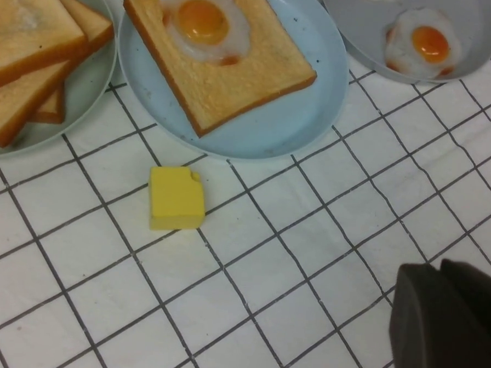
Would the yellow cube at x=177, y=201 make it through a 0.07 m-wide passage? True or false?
true

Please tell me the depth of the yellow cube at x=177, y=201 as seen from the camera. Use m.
0.323 m

